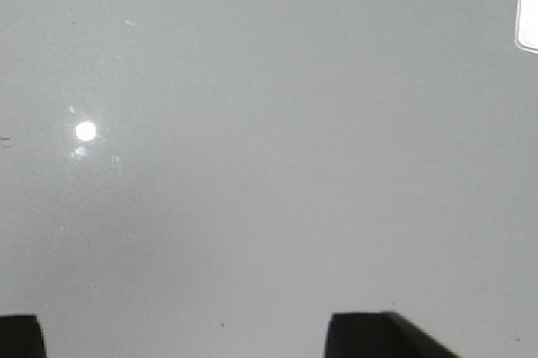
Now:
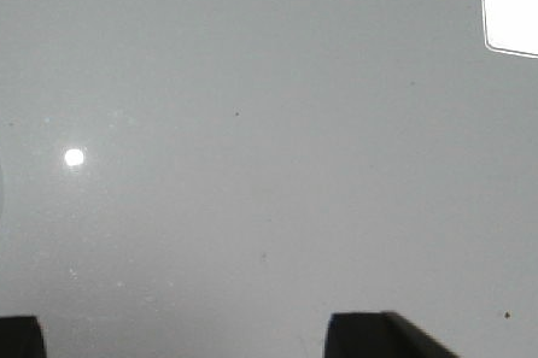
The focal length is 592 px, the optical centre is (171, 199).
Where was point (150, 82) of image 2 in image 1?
[146, 285]
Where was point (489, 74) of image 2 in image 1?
[472, 300]
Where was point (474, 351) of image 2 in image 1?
out of view
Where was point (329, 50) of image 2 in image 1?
[322, 259]
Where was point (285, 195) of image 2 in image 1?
out of view
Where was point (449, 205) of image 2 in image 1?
out of view
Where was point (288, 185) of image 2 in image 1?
out of view
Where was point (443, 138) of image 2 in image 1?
out of view
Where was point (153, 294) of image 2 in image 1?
out of view
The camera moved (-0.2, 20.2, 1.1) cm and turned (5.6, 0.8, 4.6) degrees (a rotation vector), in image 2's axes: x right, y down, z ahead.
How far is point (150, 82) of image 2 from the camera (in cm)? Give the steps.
Match in image 1: (146, 285)
Lens distortion: small
With the camera's turn undone = (146, 285) rotated by (-5.6, -0.8, -4.6) degrees = (147, 347)
Shift in y = 347 − 82 = 265 px
Pixels from centre = 347 − 199 = 148 px
Depth = (focal length × move down − pixels from centre × move ahead) / shift = (592 × 20.2 − 148 × 1.1) / 265 = (11958.4 − 162.8) / 265 = 11795.6 / 265 = 44.5 cm
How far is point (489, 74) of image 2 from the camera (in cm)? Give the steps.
Match in image 1: (472, 300)
Lens distortion: small
With the camera's turn undone = (472, 300) rotated by (-5.6, -0.8, -4.6) degrees = (477, 335)
Shift in y = 335 − 74 = 261 px
Pixels from centre = 335 − 199 = 136 px
Depth = (focal length × move down − pixels from centre × move ahead) / shift = (592 × 20.2 − 136 × 1.1) / 261 = (11958.4 − 149.6) / 261 = 11808.8 / 261 = 45.2 cm
